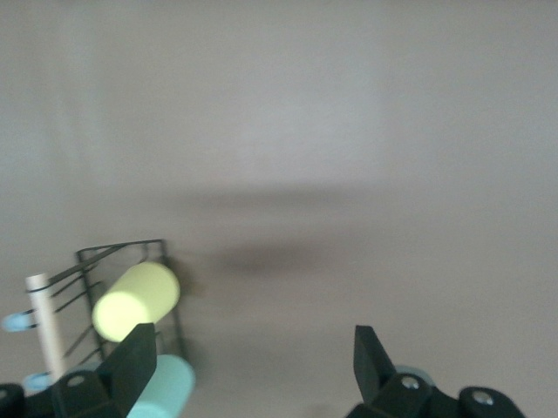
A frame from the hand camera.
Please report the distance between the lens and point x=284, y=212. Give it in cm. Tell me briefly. Seen from the camera, point x=284, y=212 lies at a depth of 49.0 centimetres.
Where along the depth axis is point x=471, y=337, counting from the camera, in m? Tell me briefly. Point x=471, y=337 is at a depth of 0.509 metres.
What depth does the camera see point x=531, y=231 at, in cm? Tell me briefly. The distance from the camera to point x=531, y=231 is 48.3 centimetres.
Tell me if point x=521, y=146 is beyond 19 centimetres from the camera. Yep
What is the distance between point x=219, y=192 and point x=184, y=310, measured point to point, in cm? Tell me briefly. The distance separating point x=219, y=192 and point x=184, y=310 is roughly 19.1 centimetres.
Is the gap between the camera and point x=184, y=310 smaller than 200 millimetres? Nope
